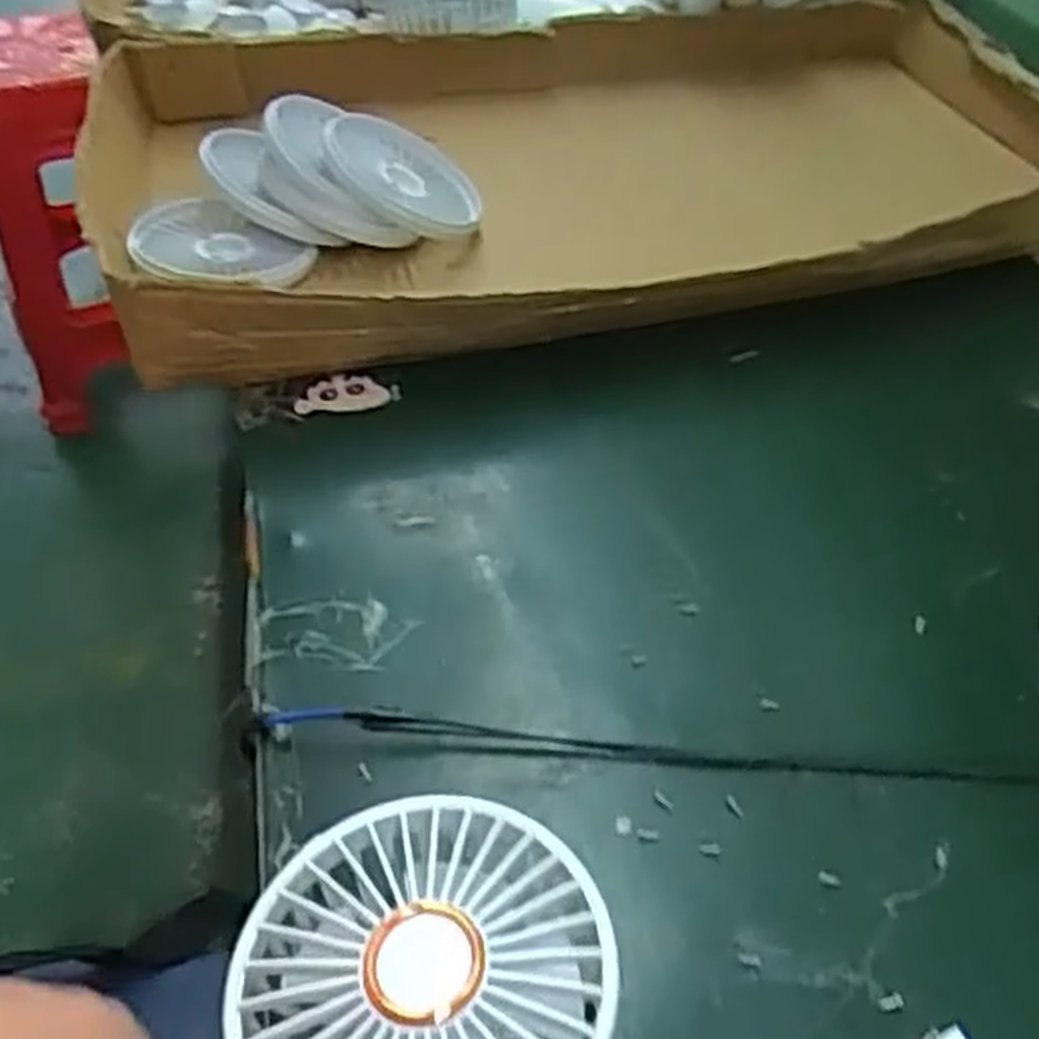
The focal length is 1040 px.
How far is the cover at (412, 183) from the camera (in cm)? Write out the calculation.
Edges: (324, 133), (480, 222)
True span: about 9.2 cm
Span in the image = sqrt((480 - 324)^2 + (222 - 133)^2) = 180 px
Distance = focal length * true span / span in the image = 1040 * 9.2 / 180 = 53.2 cm
